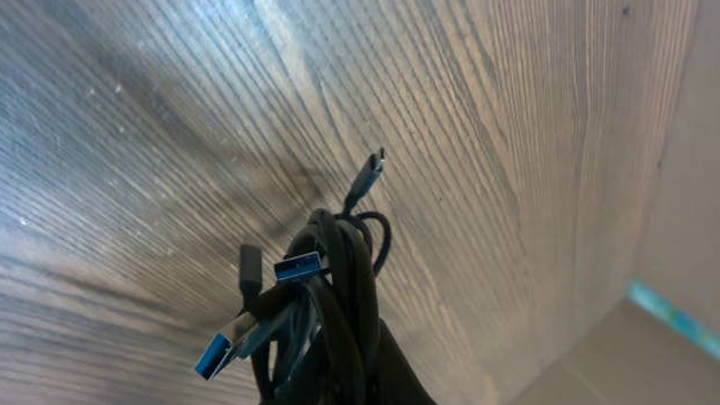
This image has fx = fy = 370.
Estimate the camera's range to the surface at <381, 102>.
I'd estimate 24.3 centimetres.
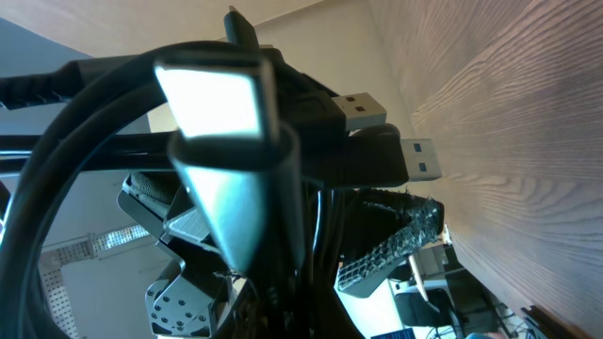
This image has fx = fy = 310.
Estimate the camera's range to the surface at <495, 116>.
I'd estimate 38.9 centimetres.
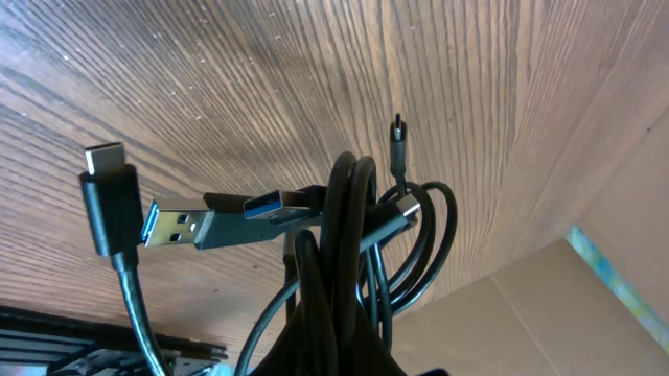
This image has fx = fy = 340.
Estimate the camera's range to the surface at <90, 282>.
I'd estimate 29.8 centimetres.
